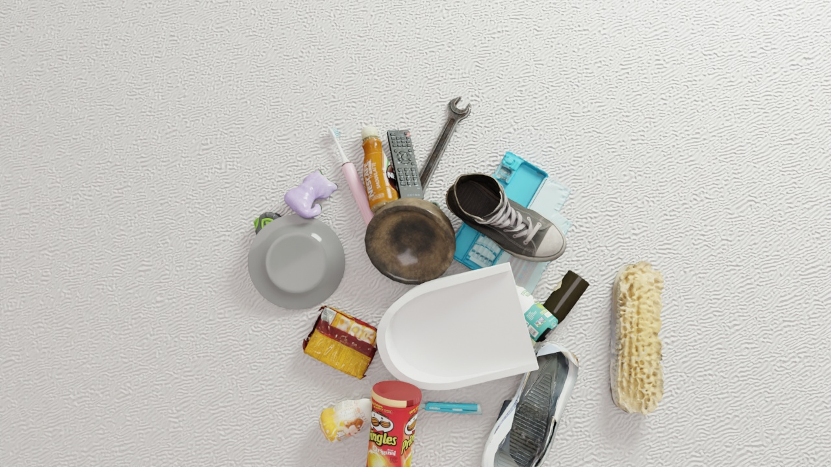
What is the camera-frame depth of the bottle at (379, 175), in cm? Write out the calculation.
Opposite edges: (362, 130), (385, 203)
Real span across the line of sight ≈ 14.6 cm
Span in the image = √((385 - 362)² + (203 - 130)²) = 77 px
Focal length ≈ 600 px
Depth = focal length · real span / span in the image = 600 · 14.6 / 77 = 113.8 cm
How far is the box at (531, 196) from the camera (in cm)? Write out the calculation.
Opposite edges: (531, 163), (471, 269)
Real span across the line of sight ≈ 22.7 cm
Span in the image = √((531 - 471)² + (269 - 163)²) = 122 px
Depth = focal length · real span / span in the image = 600 · 22.7 / 122 = 111.6 cm
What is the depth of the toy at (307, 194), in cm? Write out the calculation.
Opposite edges: (325, 177), (295, 212)
Real span across the line of sight ≈ 8.8 cm
Span in the image = √((325 - 295)² + (212 - 177)²) = 46 px
Depth = focal length · real span / span in the image = 600 · 8.8 / 46 = 114.8 cm
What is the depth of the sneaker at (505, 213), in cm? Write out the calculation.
Opposite edges: (455, 180), (556, 258)
Real span across the line of sight ≈ 22.3 cm
Span in the image = √((556 - 455)² + (258 - 180)²) = 128 px
Depth = focal length · real span / span in the image = 600 · 22.3 / 128 = 104.5 cm
